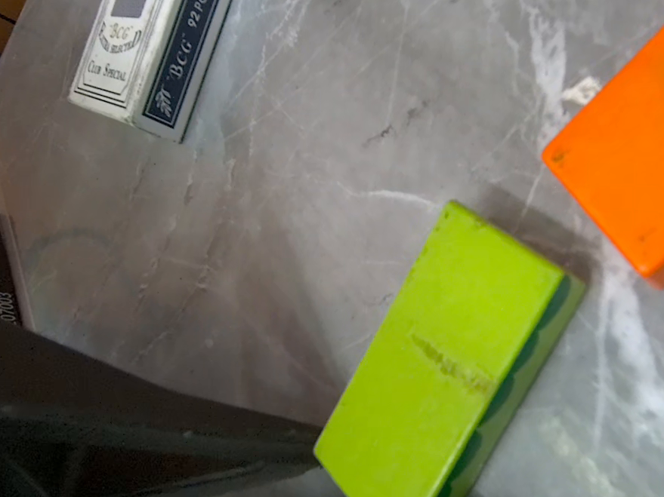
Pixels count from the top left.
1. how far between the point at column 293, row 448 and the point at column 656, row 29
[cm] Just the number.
11.1
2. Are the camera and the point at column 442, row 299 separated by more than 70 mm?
Yes.
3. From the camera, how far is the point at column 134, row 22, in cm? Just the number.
21.3
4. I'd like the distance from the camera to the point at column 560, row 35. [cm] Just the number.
10.3
